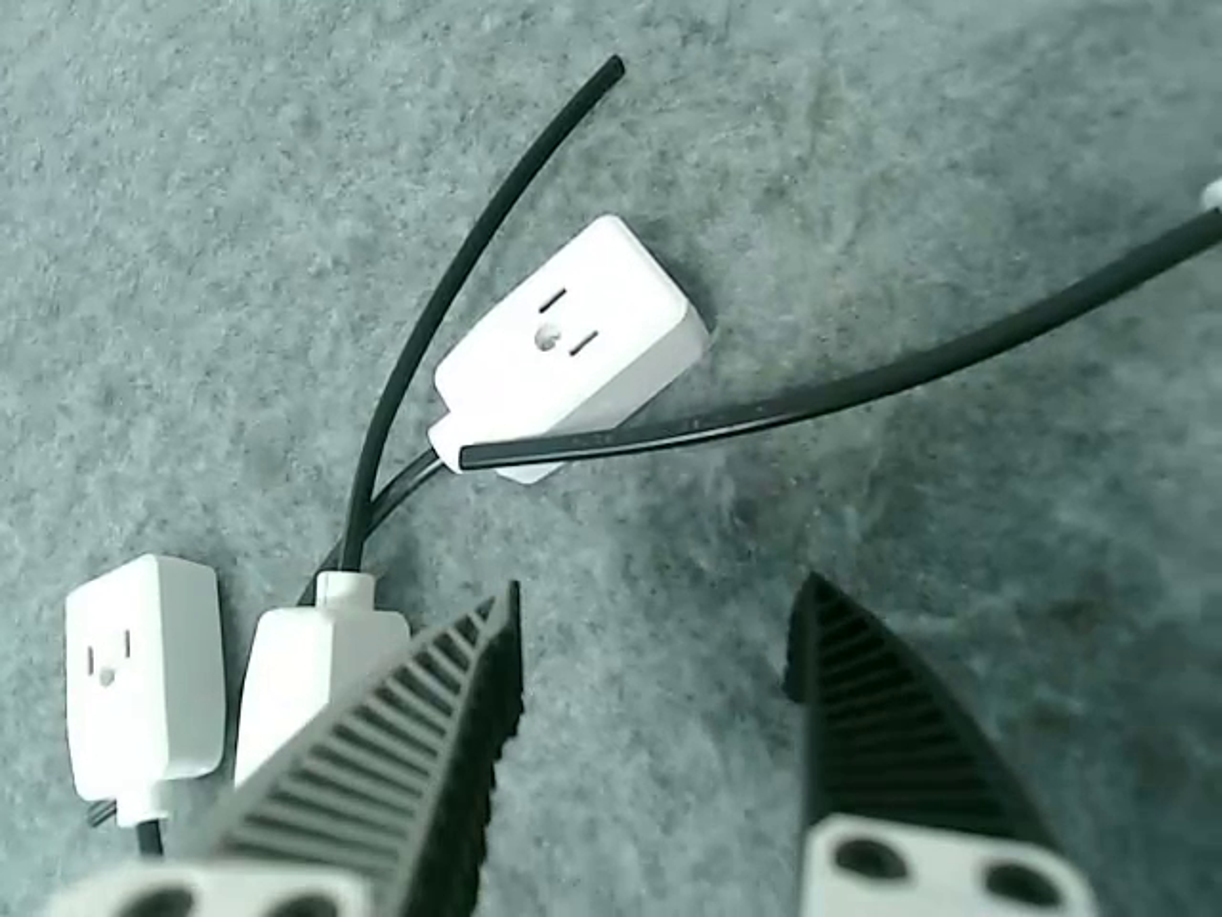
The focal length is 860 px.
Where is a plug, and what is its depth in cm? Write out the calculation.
Pixel: (596, 333)
Endpoints: (444, 459), (665, 274)
Apparent size = √((665 − 444)² + (459 − 274)²) = 288 px
True size ≈ 5.5 cm
Distance = focal length × true size / apparent size = 860 × 5.5 / 288 = 16.4 cm
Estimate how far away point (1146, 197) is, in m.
0.144
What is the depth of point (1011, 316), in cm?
13.9
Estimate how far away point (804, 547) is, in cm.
15.2
